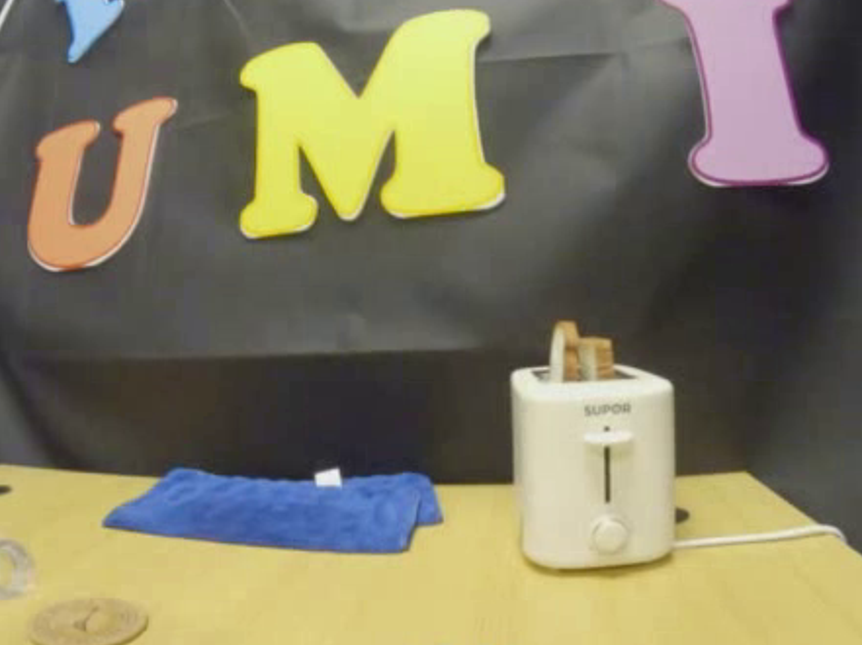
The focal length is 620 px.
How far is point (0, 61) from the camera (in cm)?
89.8
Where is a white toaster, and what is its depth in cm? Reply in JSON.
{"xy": [593, 466], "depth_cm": 45.3}
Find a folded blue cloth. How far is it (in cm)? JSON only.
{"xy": [276, 509], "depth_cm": 61.4}
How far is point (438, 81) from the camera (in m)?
0.69
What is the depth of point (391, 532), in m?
0.56
